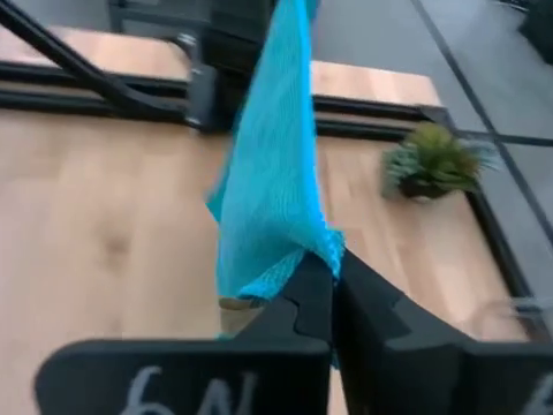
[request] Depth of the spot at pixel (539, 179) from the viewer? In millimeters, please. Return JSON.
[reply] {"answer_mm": 2151}
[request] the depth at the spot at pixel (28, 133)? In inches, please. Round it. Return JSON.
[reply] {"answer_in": 19}
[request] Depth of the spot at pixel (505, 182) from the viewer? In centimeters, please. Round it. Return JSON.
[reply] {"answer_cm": 206}
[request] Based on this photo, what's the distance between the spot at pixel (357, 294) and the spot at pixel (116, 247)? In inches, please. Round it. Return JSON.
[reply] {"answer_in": 15}
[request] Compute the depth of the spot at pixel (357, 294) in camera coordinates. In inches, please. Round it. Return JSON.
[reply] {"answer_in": 3}
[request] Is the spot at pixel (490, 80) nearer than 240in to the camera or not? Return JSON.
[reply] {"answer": true}
